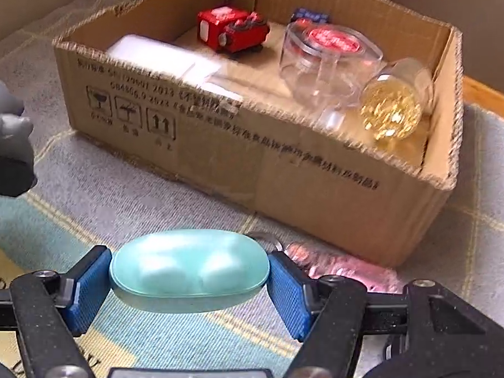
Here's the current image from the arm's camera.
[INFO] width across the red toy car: 6.4 cm
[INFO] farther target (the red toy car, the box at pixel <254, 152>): the red toy car
